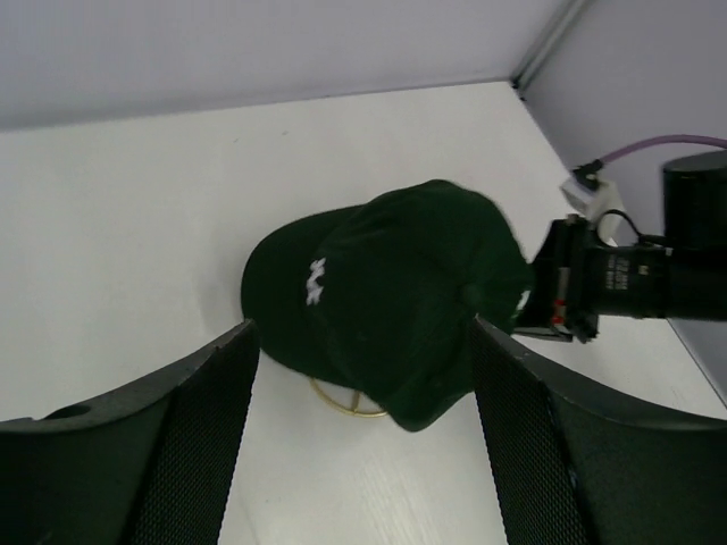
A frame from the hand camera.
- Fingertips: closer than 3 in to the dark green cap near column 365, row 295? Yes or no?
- No.
